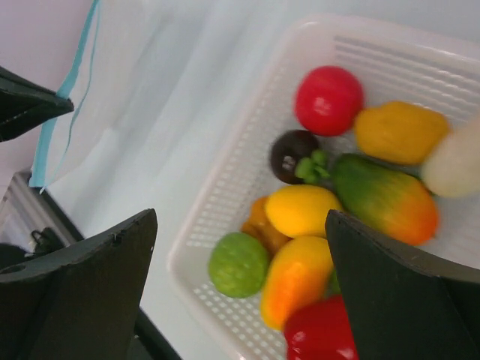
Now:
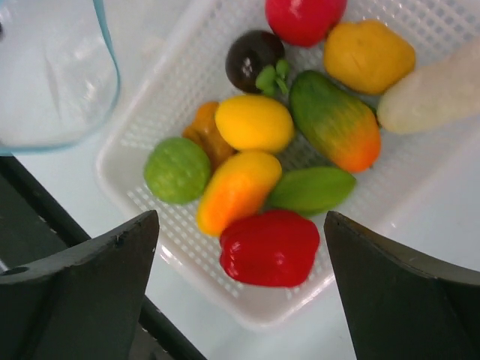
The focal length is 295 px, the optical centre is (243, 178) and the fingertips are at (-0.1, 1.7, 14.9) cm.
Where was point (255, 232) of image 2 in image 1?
[317, 319]
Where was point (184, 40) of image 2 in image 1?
[229, 151]
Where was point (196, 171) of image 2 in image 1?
[253, 262]
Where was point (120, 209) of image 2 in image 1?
[187, 305]
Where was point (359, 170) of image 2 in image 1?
[422, 241]
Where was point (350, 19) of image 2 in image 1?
[374, 104]
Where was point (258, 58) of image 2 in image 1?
[295, 153]
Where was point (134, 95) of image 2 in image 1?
[194, 201]
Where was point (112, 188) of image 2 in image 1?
[181, 286]
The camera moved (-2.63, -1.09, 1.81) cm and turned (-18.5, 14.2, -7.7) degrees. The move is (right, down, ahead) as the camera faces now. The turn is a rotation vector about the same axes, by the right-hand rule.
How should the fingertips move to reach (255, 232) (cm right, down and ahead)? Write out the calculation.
Match in image 1: (317, 319)
Lens distortion: small
Corrected for the turn = (317, 319) rotated by (18.5, -14.2, 7.7) degrees = (228, 215)
Parallax in x = 228 − 255 = -27 px
Pixels from centre = 228 − 243 = -15 px
Depth = (focal length × move right − pixels from centre × move ahead) ÷ parallax = (295 × (-2.63) − (-15) × 1.81) ÷ (-27) = (-775.85 − (-27.15)) ÷ (-27) = -748.7 ÷ (-27) = 27.7 cm
Right of the camera = (x − centre x) × depth ÷ focal length = (255 − 243) × 27.7 ÷ 295 = 1.1 cm
Down from the camera = (y − centre y) × depth ÷ focal length = (232 − 178) × 27.7 ÷ 295 = 5.1 cm
From the fingertips = (right, down, depth) − fingertips = (1.1, 5.1, 27.7) − (-0.1, 1.7, 14.9) = (1.2, 3.4, 12.8) cm
Between the fingers? no
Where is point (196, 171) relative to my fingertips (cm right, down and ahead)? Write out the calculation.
Match in image 1: (253, 262)
Lens distortion: small
Corrected for the turn = (253, 262) rotated by (18.5, -14.2, 7.7) degrees = (175, 161)
Parallax in x = 175 − 196 = -21 px
Pixels from centre = 175 − 243 = -68 px
Depth = (focal length × move right − pixels from centre × move ahead) ÷ parallax = (295 × (-2.63) − (-68) × 1.81) ÷ (-21) = (-775.85 − (-123.08)) ÷ (-21) = -652.77 ÷ (-21) = 31.1 cm
Right of the camera = (x − centre x) × depth ÷ focal length = (196 − 243) × 31.1 ÷ 295 = -5.0 cm
Down from the camera = (y − centre y) × depth ÷ focal length = (171 − 178) × 31.1 ÷ 295 = -0.7 cm
From the fingertips = (right, down, depth) − fingertips = (-5.0, -0.7, 31.1) − (-0.1, 1.7, 14.9) = (-4.9, -2.4, 16.2) cm
Between the fingers? no
